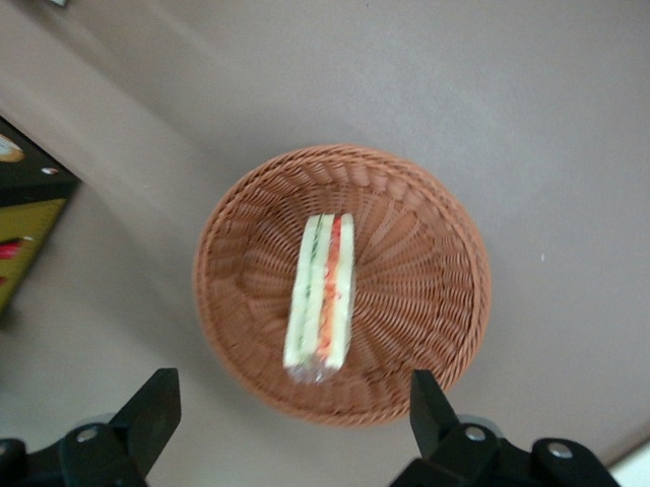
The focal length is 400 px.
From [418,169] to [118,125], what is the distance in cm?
32.5

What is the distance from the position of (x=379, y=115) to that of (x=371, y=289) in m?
0.178

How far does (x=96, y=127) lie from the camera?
0.429 meters

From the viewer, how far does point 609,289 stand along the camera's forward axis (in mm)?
405

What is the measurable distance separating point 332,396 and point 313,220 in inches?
7.77

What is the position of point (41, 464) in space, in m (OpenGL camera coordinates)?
(-0.072, -0.054, -0.099)

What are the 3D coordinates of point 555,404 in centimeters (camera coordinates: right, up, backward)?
(25.7, -17.6, -44.3)

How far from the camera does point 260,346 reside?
444mm

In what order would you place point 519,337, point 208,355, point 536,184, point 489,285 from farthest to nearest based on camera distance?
point 208,355, point 519,337, point 536,184, point 489,285

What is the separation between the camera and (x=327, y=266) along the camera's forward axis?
0.358 metres

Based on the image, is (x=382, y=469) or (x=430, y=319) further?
(x=382, y=469)

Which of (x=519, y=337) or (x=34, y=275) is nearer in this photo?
(x=519, y=337)

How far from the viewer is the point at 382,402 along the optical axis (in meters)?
0.416

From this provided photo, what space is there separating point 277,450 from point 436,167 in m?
0.399

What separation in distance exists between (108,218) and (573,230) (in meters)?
0.506

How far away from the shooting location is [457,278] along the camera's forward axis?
389 mm

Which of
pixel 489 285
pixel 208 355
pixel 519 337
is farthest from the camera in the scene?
pixel 208 355

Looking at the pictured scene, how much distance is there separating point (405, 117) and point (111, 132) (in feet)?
1.040

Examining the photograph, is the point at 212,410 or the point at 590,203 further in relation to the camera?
the point at 212,410

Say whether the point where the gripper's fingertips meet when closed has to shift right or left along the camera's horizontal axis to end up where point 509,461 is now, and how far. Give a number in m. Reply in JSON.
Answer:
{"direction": "right", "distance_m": 0.058}

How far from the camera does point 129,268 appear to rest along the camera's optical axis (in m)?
0.467

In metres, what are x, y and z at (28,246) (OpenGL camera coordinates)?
(-0.337, 0.003, -0.442)

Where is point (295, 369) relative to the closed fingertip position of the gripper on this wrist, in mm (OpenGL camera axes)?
(-15, -49, -165)

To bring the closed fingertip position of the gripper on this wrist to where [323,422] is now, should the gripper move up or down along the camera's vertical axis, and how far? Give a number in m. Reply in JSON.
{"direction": "down", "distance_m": 0.135}

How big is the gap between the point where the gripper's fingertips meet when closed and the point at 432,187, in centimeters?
23.7

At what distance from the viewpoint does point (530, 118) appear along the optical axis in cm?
37.4

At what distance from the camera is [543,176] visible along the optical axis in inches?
15.17
